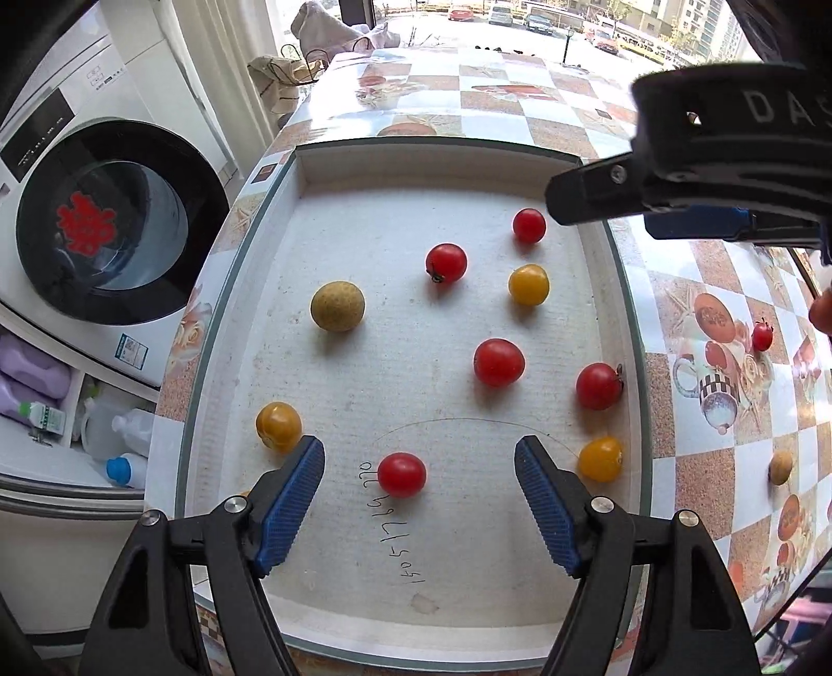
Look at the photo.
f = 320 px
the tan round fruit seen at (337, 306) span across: 0.027 m
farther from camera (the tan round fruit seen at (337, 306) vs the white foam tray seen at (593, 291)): the white foam tray
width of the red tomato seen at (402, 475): 0.021 m
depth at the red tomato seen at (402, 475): 0.124 m
